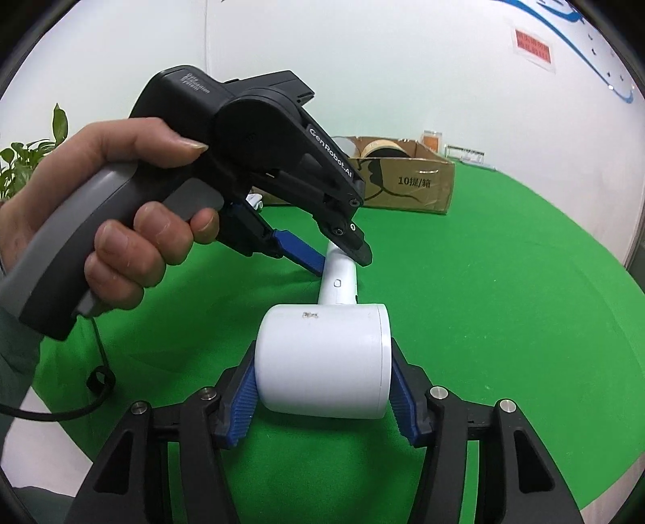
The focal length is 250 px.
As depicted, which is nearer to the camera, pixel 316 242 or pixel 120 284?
pixel 120 284

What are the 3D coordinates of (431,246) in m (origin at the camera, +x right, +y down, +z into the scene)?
(0.133, -0.039, 0.292)

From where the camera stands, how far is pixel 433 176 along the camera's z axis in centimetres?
33.5

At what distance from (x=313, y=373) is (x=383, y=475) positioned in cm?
8.8

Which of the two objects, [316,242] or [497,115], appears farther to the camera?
[497,115]

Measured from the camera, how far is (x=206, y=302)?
228 millimetres

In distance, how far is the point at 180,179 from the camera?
0.357 ft

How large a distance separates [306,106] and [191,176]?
1085mm

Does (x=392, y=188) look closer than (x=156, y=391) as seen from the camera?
No

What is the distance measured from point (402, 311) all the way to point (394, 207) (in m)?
0.218

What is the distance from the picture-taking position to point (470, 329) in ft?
0.622

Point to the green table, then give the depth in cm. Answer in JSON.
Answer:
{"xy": [503, 322], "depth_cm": 18.9}

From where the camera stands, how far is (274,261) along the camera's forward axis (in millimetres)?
275

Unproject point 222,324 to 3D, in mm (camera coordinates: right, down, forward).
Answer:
(-92, 41, 206)

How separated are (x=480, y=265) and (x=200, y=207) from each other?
0.291 metres

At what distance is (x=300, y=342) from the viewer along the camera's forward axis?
0.304 ft

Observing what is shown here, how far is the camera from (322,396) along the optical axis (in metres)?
0.089

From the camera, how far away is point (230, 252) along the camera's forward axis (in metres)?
0.297
